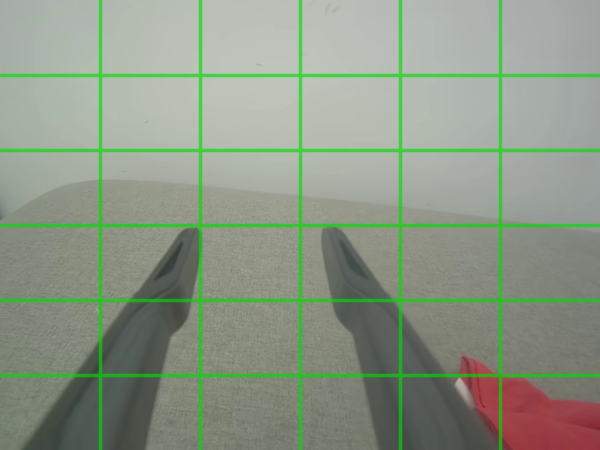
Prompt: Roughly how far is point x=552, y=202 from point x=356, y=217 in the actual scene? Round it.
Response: 49 cm

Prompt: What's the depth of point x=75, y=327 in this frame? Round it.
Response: 21 cm

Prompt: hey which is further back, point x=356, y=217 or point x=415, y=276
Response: point x=356, y=217

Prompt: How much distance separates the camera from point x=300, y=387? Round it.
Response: 20 cm

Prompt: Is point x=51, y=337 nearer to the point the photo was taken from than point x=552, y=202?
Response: yep

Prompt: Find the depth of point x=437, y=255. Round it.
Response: 35 cm

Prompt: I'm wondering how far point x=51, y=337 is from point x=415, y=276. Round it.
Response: 31 cm

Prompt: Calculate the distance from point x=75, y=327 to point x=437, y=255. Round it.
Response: 35 cm

